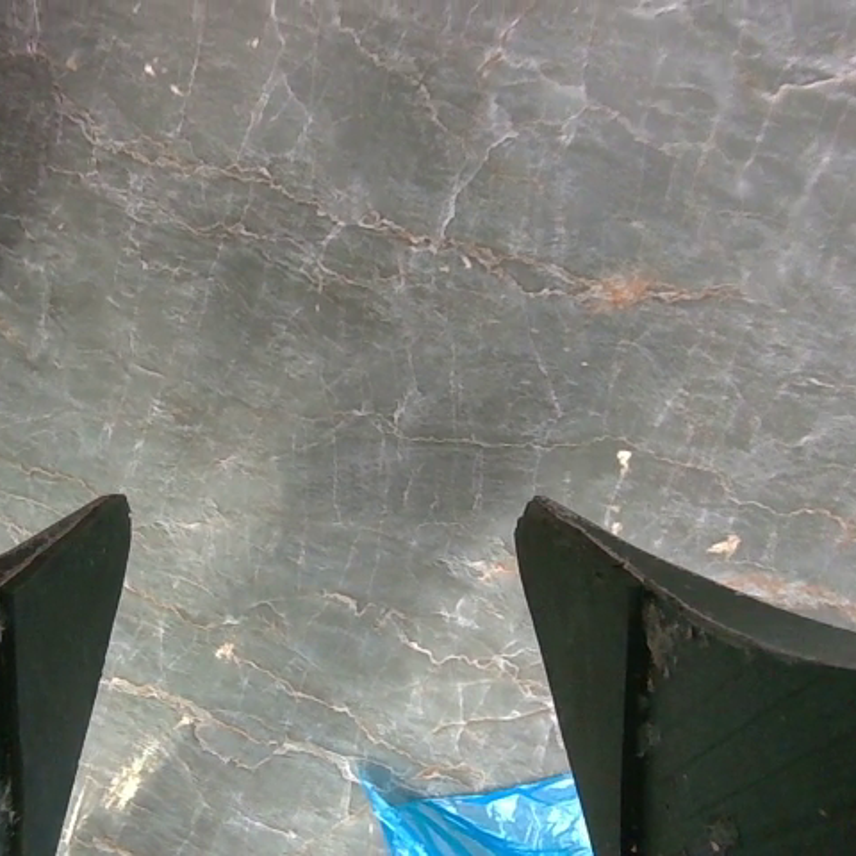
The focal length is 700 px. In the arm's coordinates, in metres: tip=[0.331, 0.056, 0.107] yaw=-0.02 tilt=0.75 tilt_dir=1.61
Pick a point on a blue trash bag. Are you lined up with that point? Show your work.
Blue trash bag: at (534, 819)
Going straight down, the gripper lands at: (337, 444)
Offset right in the picture ≈ 0.073 m
Offset up in the picture ≈ -0.145 m
Picture right, in the arm's axes = (cos(yaw), sin(yaw)) = (cos(-0.02), sin(-0.02)) = (1.000, -0.020)
Picture up, in the arm's axes = (-sin(yaw), cos(yaw)) = (0.020, 1.000)
Move = offset right * picture right + offset up * picture up = 0.073 * (1.000, -0.020) + (-0.145) * (0.020, 1.000) = (0.070, -0.146) m
New position = tip + move = (0.331, 0.056) + (0.070, -0.146) = (0.401, -0.090) m
Distance to move = sqrt(0.070^2 + (-0.146)^2) = 0.162 m
Lined up (within 0.02 m)? 0.162 >= 0.02, so no
